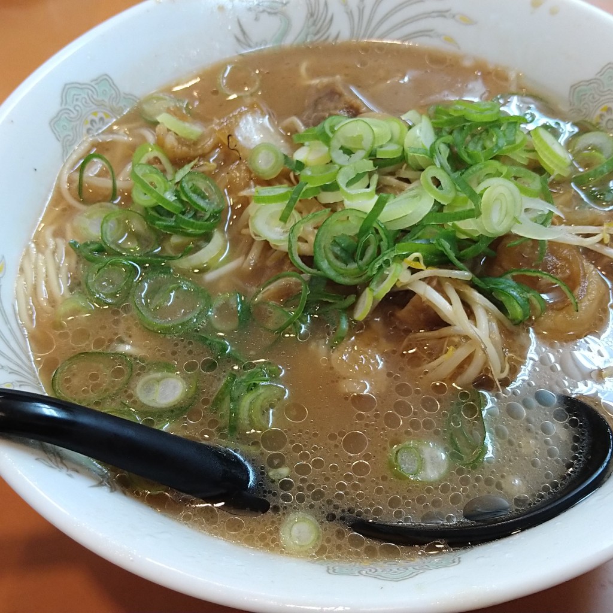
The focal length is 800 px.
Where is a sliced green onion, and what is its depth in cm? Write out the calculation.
Pixel: (91, 376)
Edges: (52, 386), (131, 366)
Span in pixels = sqrt((131 - 52)**2 + (386 - 366)**2) = 81 px
Physical span ~ 2.4 cm
Depth = focal length * physical span / span in pixels = 800 * 2.4 / 81 = 23.7 cm
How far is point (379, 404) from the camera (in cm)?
23.5
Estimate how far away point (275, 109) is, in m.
0.298
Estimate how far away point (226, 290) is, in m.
0.257
